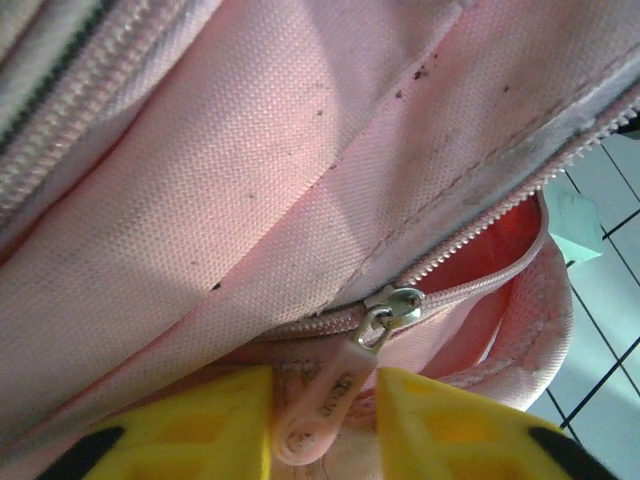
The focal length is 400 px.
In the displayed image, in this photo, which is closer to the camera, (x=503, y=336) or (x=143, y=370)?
(x=143, y=370)

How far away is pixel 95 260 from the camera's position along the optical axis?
0.062 metres

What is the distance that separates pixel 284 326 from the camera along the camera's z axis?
7.8cm

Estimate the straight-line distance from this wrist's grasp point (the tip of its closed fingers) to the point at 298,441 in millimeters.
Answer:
15

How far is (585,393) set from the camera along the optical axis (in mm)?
346

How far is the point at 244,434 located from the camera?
63 millimetres

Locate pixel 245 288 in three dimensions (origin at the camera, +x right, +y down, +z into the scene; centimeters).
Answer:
(-1.3, 0.8, 7.2)

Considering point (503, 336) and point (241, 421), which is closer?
point (241, 421)

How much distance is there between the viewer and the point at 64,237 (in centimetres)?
6.1

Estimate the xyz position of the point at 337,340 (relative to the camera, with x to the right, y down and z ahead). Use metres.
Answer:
(0.004, 0.020, 0.083)

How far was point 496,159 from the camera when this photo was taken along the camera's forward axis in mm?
73

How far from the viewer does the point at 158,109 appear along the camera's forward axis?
0.199 ft

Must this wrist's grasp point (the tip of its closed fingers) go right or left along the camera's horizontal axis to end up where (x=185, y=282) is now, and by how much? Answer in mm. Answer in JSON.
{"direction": "left", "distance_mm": 24}

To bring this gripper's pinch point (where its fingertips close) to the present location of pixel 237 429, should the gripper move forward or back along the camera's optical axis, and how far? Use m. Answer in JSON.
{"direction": "back", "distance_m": 0.030}

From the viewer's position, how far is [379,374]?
8.8cm

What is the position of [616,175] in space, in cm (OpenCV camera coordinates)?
(37.0, -8.3, 48.6)

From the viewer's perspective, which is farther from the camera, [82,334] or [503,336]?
[503,336]

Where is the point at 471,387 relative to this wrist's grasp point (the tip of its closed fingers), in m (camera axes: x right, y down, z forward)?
(0.038, 0.003, 0.007)

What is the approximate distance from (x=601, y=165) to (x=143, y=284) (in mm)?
570

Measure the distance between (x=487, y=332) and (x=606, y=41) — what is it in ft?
0.270

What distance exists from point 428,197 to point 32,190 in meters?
0.066

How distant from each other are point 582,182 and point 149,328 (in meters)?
0.517

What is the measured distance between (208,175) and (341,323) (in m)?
0.039

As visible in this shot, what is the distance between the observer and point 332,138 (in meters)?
0.070
